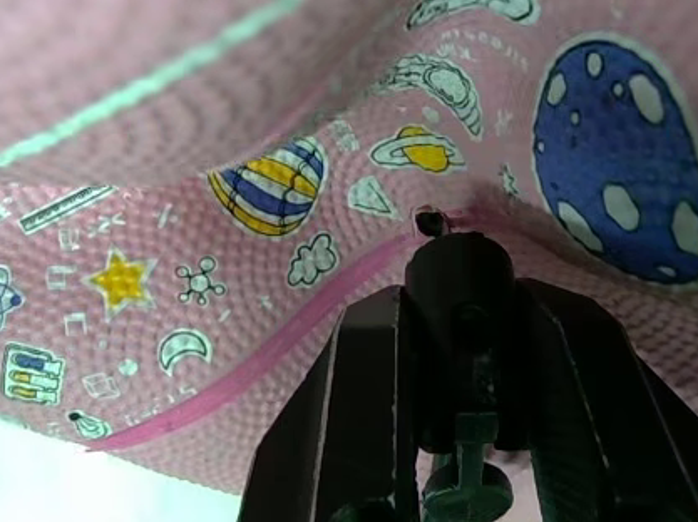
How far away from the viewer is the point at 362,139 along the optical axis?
4.09 inches

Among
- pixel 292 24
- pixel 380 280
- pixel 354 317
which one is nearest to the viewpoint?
pixel 292 24

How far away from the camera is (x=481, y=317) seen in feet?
0.281

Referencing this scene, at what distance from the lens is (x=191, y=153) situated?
63 millimetres

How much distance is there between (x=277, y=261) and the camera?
0.358 feet

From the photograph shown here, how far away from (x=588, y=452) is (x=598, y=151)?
1.29 inches

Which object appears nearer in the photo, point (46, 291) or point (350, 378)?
point (350, 378)

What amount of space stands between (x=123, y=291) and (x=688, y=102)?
8.4cm

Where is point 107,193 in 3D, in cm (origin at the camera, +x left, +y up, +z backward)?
(3.6, 1.0, -10.1)

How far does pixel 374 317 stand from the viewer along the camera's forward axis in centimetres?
8.6

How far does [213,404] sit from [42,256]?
0.116ft

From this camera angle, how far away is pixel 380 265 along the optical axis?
11.1 cm

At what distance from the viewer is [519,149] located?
85 mm

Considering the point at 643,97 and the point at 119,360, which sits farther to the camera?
the point at 119,360

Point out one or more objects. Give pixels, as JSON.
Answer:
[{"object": "needle", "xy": [459, 276]}]

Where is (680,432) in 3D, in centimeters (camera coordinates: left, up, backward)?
(-3.3, -1.7, -6.3)

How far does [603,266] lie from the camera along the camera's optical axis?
88 millimetres

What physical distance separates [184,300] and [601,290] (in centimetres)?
6.4
